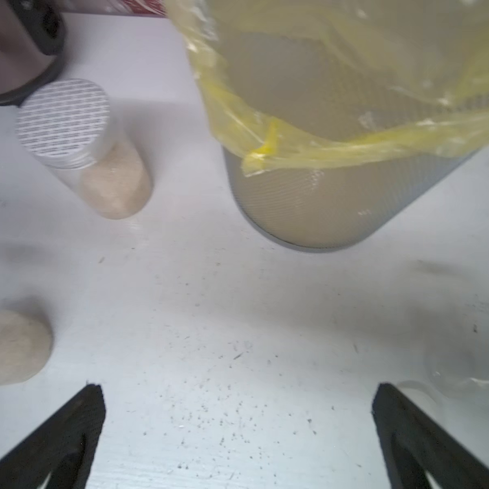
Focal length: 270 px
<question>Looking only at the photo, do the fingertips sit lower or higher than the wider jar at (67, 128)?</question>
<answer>The fingertips are lower in the photo.</answer>
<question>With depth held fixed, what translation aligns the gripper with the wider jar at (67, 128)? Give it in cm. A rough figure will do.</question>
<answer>Jog 15 cm left and 6 cm up.</answer>
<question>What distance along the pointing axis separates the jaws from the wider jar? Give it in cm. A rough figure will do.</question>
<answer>Still 19 cm.</answer>
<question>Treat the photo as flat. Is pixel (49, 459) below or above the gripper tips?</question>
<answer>Pixel (49, 459) appears below the gripper tips in the photo.</answer>
